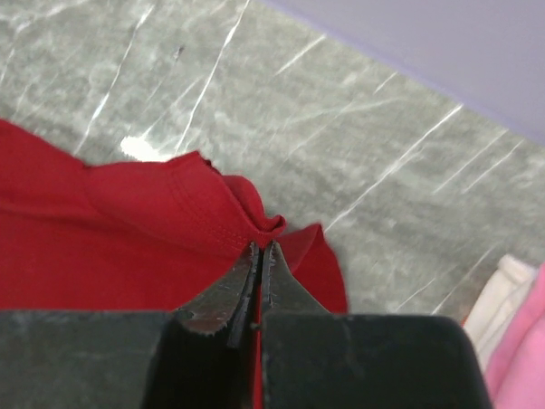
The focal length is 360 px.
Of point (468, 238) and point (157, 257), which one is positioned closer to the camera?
point (468, 238)

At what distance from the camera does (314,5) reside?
14.18 inches

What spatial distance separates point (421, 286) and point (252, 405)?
0.273 meters

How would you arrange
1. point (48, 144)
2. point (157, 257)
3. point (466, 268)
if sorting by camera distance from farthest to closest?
1. point (48, 144)
2. point (157, 257)
3. point (466, 268)

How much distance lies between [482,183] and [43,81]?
1.511ft

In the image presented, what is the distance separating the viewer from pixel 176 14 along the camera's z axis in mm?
382

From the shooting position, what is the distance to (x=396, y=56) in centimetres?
34.1

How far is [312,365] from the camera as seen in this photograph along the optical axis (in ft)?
0.101

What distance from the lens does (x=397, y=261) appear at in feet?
1.041

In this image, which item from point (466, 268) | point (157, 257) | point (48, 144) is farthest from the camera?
point (48, 144)

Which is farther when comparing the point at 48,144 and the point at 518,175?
the point at 48,144

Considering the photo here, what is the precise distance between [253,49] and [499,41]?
9.37 inches

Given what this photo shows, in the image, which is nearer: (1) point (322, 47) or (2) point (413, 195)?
(2) point (413, 195)

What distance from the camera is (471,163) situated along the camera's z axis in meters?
0.324

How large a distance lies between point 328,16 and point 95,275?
345 millimetres

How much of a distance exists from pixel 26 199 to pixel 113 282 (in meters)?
0.130

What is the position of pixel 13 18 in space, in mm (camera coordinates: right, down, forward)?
(-295, -211, 405)

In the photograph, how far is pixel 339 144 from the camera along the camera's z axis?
34.0cm

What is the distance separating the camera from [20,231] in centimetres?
36.4

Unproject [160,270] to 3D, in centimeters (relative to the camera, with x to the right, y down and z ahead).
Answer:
(-10.6, 6.2, 33.9)

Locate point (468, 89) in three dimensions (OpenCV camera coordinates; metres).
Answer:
(0.184, -0.108, 0.330)

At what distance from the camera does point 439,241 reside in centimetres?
31.6

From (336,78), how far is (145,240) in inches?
9.65
